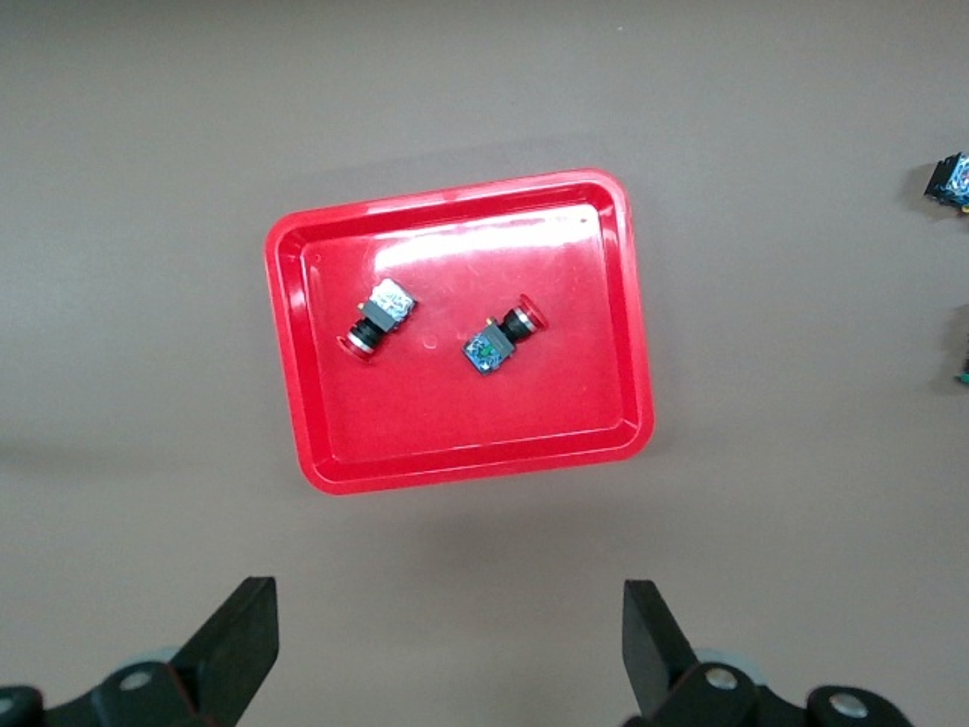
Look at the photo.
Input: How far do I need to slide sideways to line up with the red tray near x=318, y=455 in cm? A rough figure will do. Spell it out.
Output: Left by fifteen centimetres
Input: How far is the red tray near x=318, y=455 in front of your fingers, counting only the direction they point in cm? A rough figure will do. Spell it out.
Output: Thirty-nine centimetres
